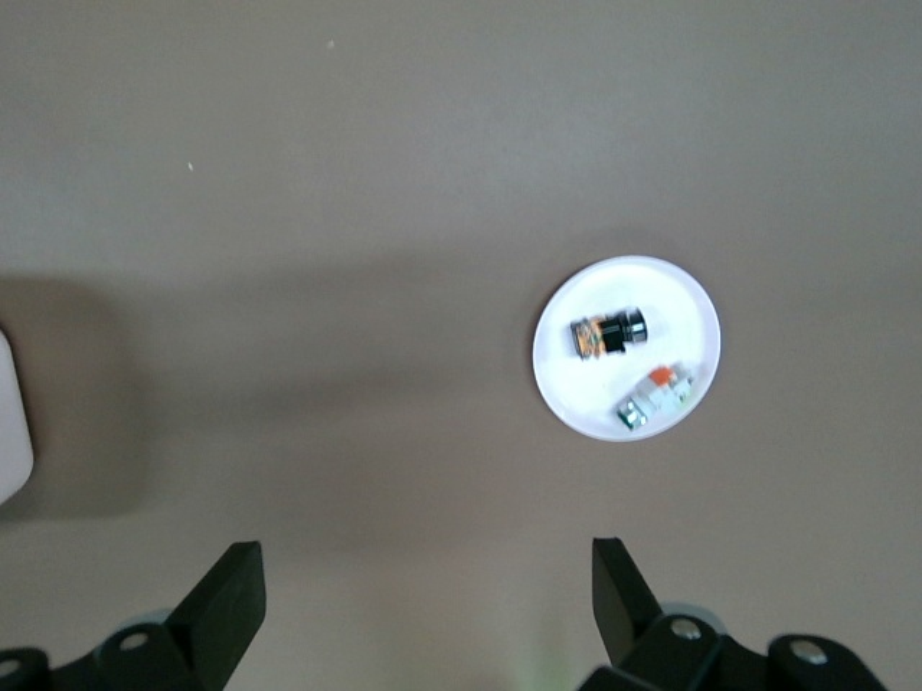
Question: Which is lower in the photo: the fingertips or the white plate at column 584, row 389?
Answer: the fingertips

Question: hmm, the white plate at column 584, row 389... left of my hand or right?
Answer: right

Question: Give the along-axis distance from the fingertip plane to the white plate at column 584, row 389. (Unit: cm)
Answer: 39.8 cm

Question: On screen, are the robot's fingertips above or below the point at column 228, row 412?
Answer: below

